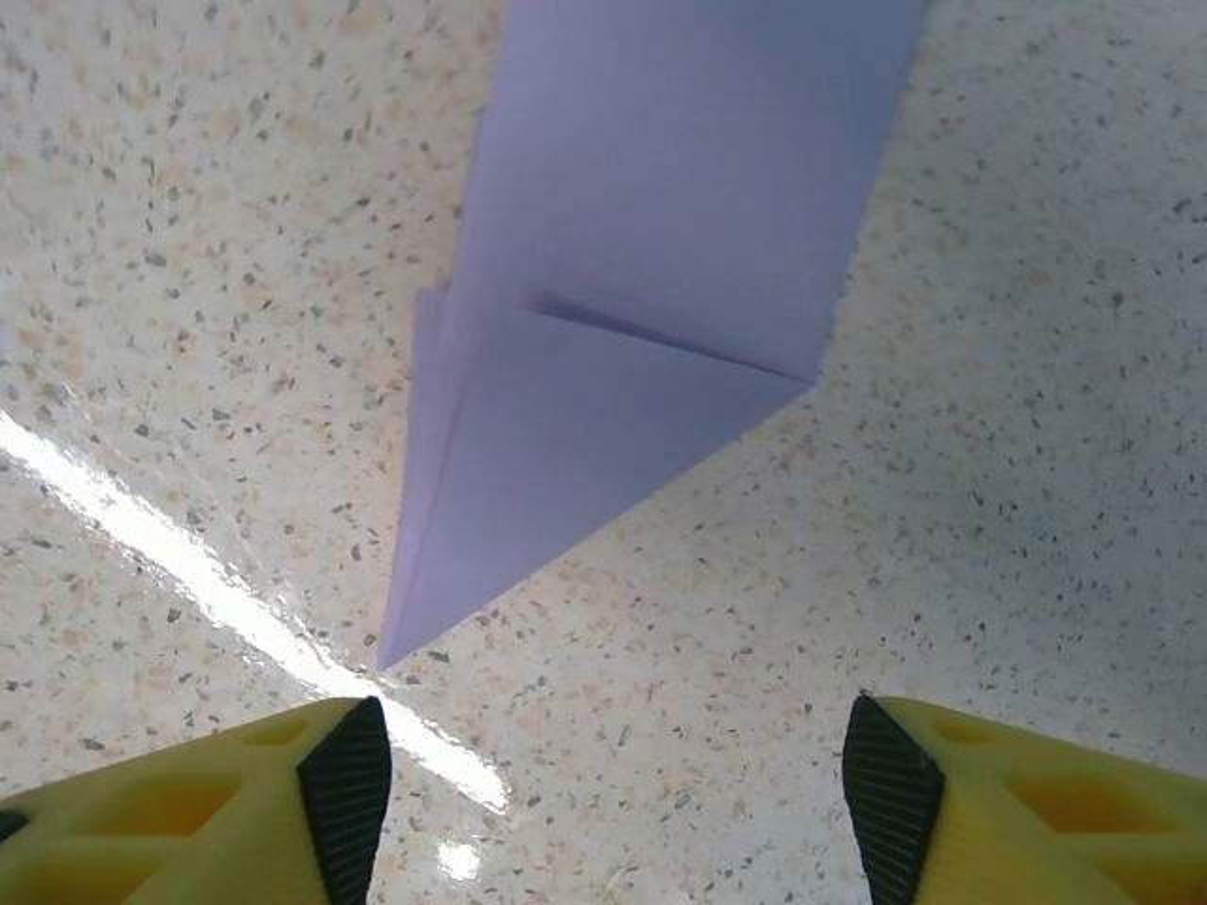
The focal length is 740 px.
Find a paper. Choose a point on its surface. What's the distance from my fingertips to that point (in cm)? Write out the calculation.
Where the fingertips would meet: pixel (617, 734), depth ≈ 9.3 cm
Paper: pixel (676, 159), depth ≈ 18.3 cm
Ahead = object depth − fingertip depth = 18.3 − 9.3 = 9.0 cm
Right of the fingertips ≈ 1.6 cm
Down from the fingertips ≈ -11.0 cm
Straight-line distance = √(ahead² + right² + down²) = √(9.0² + 1.6² + (-11.0)²) = 14.3 cm
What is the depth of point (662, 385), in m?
0.19
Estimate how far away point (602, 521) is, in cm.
19.2
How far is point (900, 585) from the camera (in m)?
0.21
